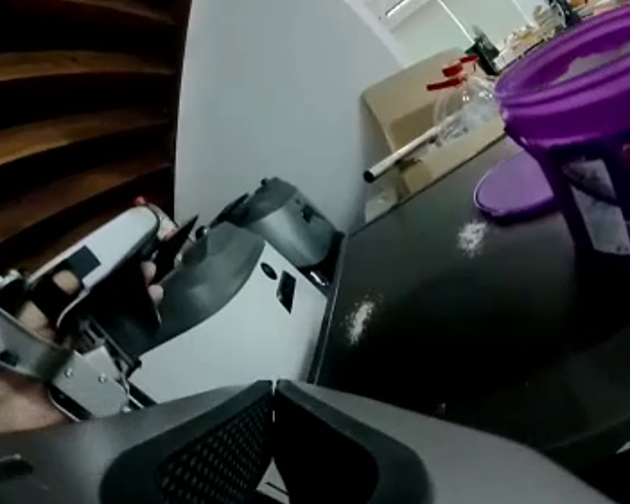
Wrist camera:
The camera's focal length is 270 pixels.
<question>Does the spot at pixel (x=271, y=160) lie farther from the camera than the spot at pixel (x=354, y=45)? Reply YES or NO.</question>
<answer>YES</answer>
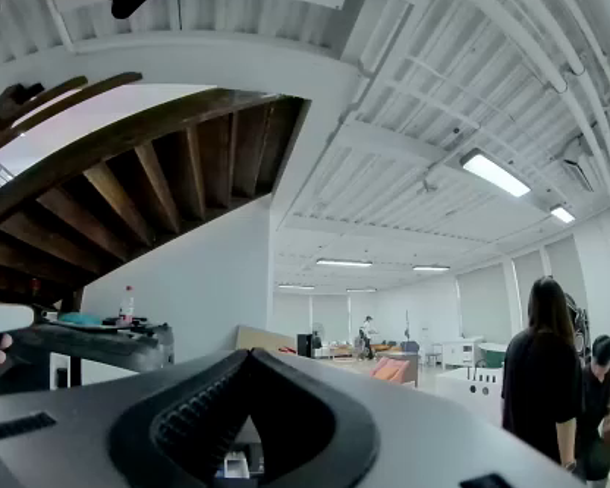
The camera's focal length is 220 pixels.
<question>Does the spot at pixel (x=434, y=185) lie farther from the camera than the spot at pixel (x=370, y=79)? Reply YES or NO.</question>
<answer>YES</answer>
